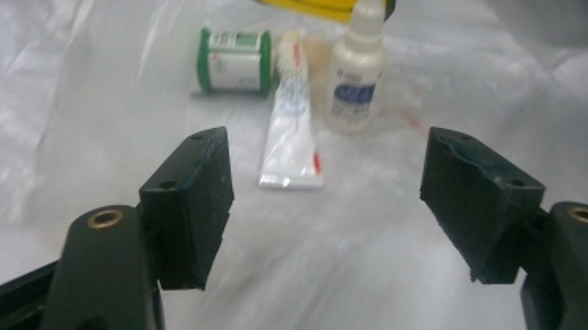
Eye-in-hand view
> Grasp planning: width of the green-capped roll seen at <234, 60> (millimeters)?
It measures about 43 millimeters.
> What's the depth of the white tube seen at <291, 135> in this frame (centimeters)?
Around 20.3 centimeters.
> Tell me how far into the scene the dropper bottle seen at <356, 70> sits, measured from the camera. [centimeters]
The camera is 18.5 centimeters from the dropper bottle seen at <356, 70>.
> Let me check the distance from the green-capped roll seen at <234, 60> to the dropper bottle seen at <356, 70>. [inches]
Straight line: 3.0 inches.
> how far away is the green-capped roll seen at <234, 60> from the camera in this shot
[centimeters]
Its depth is about 20.8 centimeters.
